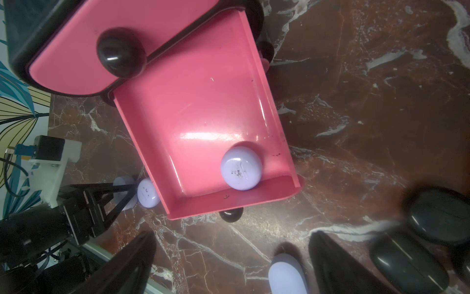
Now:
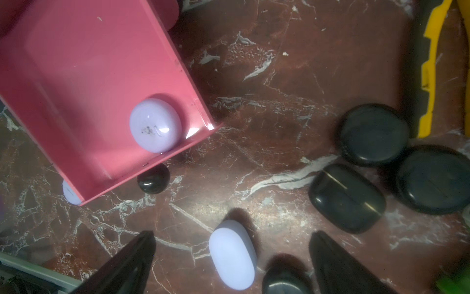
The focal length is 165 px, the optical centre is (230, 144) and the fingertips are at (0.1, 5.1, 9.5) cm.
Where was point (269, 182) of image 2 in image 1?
[329, 229]
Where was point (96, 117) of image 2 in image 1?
[189, 148]
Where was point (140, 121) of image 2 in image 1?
[232, 164]
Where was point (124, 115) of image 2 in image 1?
[212, 151]
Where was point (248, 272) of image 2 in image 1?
out of view
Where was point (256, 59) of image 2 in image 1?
[331, 121]
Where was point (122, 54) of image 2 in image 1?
[223, 107]
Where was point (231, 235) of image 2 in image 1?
[291, 271]
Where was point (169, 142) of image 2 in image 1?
[251, 184]
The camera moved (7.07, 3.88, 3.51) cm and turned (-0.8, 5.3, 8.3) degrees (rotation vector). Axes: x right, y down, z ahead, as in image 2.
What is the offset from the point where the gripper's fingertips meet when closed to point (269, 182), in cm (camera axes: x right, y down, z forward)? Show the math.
Same point in image 1: (329, 229)
Lens distortion: small
With the camera's turn undone = (329, 229) rotated by (0.8, -5.3, -8.3) degrees = (319, 209)
Parallax in x = 319 - 269 = 50 px
Pixels from centre = 319 - 230 = 89 px
Depth = (focal length * move right - pixels from centre * move ahead) / parallax = (165 * 7.07 - 89 * 3.51) / 50 = (1166.55 - 312.39) / 50 = 854.16 / 50 = 17.1 cm
Right of the camera ~ 4.1 cm
Down from the camera ~ 3.6 cm
From the fingertips = (right, down, depth) - fingertips = (4.1, 3.6, 17.1) - (0.1, 5.1, 9.5) = (4.0, -1.5, 7.6) cm
Between the fingers? no
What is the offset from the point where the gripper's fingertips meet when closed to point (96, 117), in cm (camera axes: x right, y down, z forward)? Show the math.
Same point in image 1: (189, 148)
Lens distortion: small
With the camera's turn undone = (189, 148) rotated by (0.8, -5.3, -8.3) degrees = (173, 153)
Parallax in x = 173 - 96 = 77 px
Pixels from centre = 173 - 230 = -57 px
Depth = (focal length * move right - pixels from centre * move ahead) / parallax = (165 * 7.07 - (-57) * 3.51) / 77 = (1166.55 - (-200.07)) / 77 = 1366.62 / 77 = 17.7 cm
Right of the camera ~ -14.3 cm
Down from the camera ~ -2.7 cm
From the fingertips = (right, down, depth) - fingertips = (-14.3, -2.7, 17.7) - (0.1, 5.1, 9.5) = (-14.4, -7.8, 8.2) cm
Between the fingers? no
